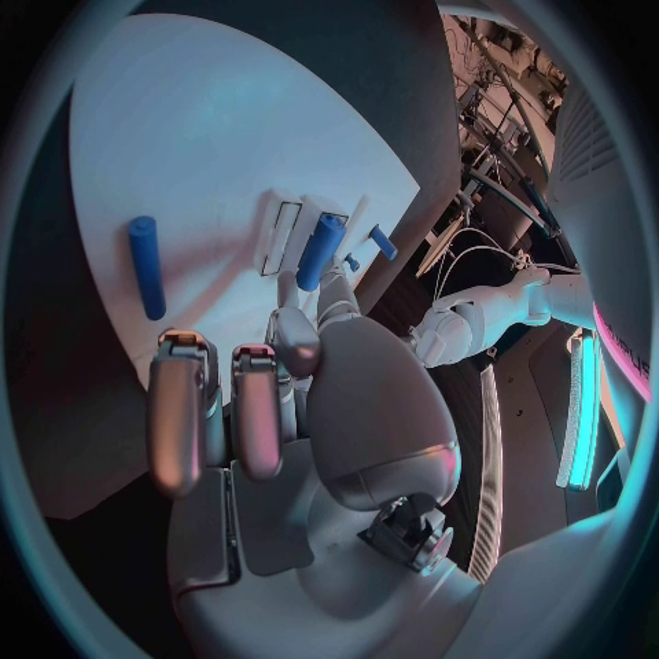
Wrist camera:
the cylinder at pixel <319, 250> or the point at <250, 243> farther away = cylinder at pixel <319, 250>
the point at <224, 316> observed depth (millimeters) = 162
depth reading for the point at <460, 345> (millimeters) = 303
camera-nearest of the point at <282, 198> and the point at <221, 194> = point at <221, 194>
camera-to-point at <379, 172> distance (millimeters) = 168
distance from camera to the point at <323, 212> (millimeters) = 132
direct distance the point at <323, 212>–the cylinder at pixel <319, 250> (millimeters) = 27
